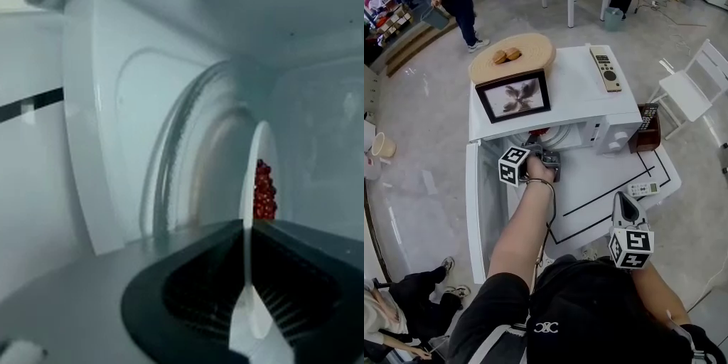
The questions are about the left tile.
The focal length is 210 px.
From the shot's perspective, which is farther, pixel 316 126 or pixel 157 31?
pixel 316 126

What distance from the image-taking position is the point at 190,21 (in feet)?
0.327

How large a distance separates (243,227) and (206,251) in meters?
0.025

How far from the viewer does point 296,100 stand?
8.91 inches

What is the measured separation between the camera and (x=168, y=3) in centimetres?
8.1

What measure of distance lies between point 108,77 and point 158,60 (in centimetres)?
3.0

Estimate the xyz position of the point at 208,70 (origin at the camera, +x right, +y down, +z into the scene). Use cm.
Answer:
(1.5, -7.3, 12.8)

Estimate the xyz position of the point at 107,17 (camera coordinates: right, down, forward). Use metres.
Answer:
(-0.036, -0.064, 0.074)

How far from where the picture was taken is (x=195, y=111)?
0.124 metres

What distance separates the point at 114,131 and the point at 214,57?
0.094 meters

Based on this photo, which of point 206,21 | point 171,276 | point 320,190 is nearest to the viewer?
point 171,276

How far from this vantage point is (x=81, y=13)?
0.073m

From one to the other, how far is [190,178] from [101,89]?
0.219 ft

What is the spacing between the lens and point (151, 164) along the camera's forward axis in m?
0.102

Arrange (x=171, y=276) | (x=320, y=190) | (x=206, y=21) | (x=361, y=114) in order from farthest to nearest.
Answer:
(x=320, y=190), (x=361, y=114), (x=206, y=21), (x=171, y=276)

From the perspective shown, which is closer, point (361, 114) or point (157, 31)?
point (157, 31)

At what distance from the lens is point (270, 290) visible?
96 mm

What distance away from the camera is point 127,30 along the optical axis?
0.082 meters

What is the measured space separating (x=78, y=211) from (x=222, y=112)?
10.9cm

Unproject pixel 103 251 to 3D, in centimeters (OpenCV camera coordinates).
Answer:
(-3.6, 3.2, 10.3)

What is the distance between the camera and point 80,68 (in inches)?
3.16

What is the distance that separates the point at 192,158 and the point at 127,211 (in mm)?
49

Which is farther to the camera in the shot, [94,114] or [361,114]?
[361,114]
